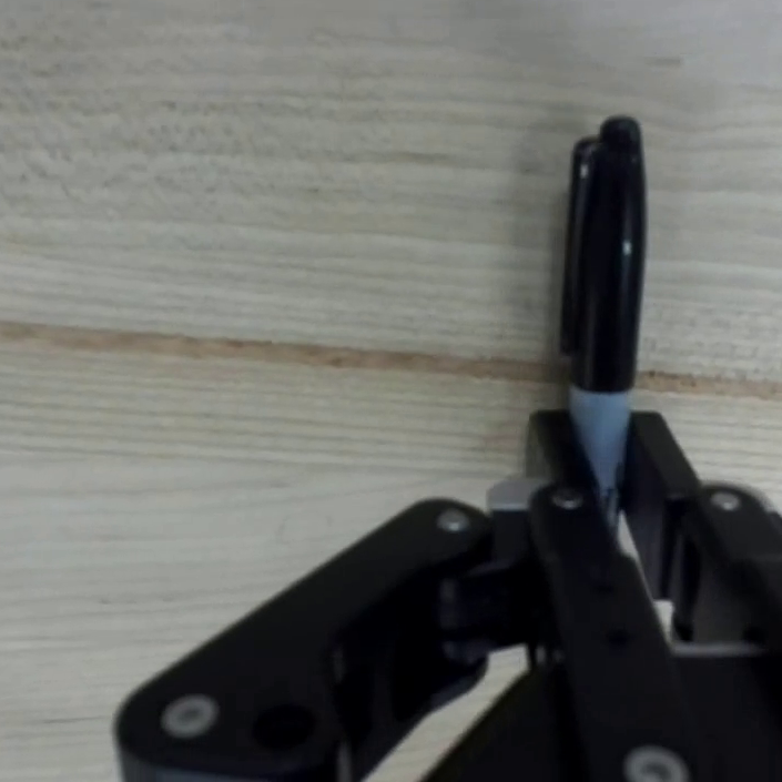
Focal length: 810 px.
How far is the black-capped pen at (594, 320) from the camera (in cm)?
15.6
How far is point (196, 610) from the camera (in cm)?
17.6
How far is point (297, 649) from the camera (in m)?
0.09
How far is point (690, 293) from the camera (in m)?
0.17
